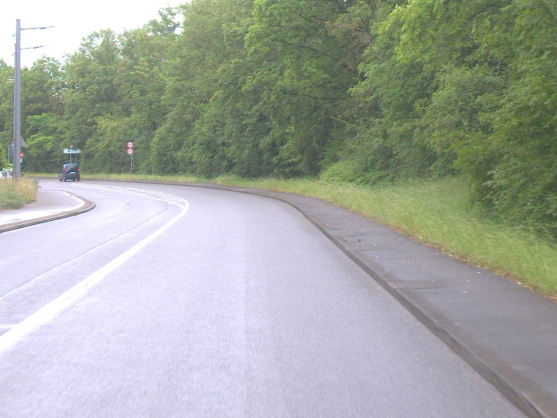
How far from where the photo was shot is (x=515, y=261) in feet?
65.1

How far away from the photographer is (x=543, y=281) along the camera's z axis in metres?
17.4

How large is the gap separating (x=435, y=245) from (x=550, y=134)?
257 cm

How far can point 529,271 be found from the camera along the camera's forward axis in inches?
740

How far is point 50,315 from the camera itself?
16.3 m

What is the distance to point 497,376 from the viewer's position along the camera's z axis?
11203 mm

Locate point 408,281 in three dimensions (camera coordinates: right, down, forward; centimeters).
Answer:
(151, 83, 1892)

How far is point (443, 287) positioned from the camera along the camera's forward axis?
58.9 feet

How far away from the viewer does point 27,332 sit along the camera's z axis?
48.2 ft

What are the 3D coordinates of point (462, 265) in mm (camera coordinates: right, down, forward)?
(2436, 743, 21472)

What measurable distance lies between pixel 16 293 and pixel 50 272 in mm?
3900

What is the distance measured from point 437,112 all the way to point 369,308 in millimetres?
32738

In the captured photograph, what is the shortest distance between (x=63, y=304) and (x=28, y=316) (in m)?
1.25

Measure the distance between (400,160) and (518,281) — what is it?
50.0m

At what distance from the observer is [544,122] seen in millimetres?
25595

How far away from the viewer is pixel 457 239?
25179mm

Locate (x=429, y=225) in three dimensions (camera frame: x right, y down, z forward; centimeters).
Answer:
(274, 30, 2957)

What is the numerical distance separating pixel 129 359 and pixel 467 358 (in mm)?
2598
